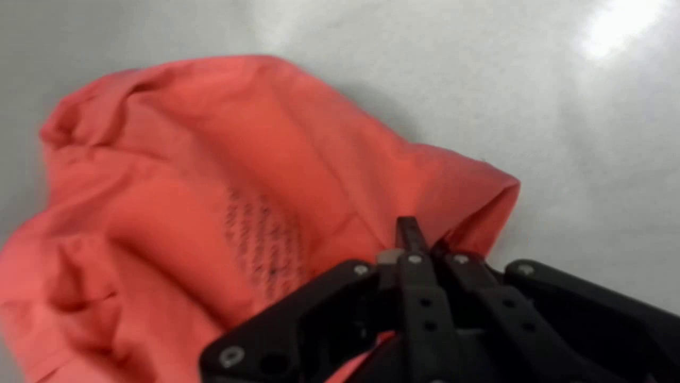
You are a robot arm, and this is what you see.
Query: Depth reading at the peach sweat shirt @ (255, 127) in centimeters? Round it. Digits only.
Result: 25
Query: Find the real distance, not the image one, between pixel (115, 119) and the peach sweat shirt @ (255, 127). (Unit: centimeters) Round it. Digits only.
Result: 9
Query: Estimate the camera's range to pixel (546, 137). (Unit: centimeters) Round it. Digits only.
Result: 23
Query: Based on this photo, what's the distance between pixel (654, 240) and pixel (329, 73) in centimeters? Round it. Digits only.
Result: 22
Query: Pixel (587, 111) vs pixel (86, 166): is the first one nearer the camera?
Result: Yes
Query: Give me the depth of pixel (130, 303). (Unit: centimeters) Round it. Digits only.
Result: 27
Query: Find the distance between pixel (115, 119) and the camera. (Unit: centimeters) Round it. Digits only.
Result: 25
